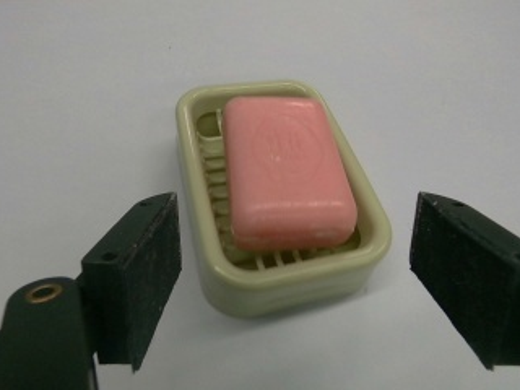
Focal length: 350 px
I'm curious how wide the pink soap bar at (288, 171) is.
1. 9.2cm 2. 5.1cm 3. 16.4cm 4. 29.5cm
2.
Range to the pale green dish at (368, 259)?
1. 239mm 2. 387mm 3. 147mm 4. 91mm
3.
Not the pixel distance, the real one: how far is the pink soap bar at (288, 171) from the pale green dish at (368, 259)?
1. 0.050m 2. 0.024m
1.
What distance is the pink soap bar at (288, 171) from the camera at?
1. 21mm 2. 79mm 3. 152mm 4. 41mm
3.
